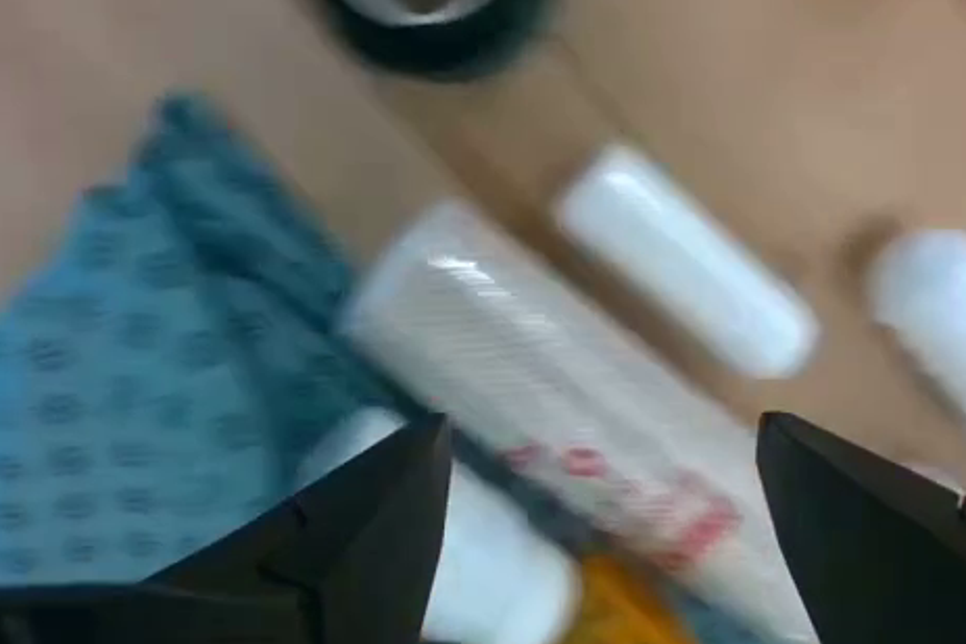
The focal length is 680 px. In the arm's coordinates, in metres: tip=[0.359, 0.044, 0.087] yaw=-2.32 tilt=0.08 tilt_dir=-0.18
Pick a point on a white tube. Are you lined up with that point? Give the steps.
White tube: at (543, 413)
Going straight down, the gripper lands at: (612, 335)
Gap right in the picture ≈ -0.016 m
Gap up in the picture ≈ -0.016 m
Picture right, in the arm's axes = (cos(yaw), sin(yaw)) = (cos(-2.32), sin(-2.32)) = (-0.681, -0.732)
Picture up, in the arm's axes = (-sin(yaw), cos(yaw)) = (0.732, -0.681)
Move = gap right × picture right + gap up × picture up = -0.016 × (-0.681, -0.732) + (-0.016) × (0.732, -0.681) = (-0.001, 0.023) m
Goal = tip + move = (0.359, 0.044) + (-0.001, 0.023) = (0.358, 0.067) m
Length of the move = √((-0.001)² + 0.023²) = 0.023 m
Lined up (within 0.02 m)? 0.023 ≥ 0.02, so no
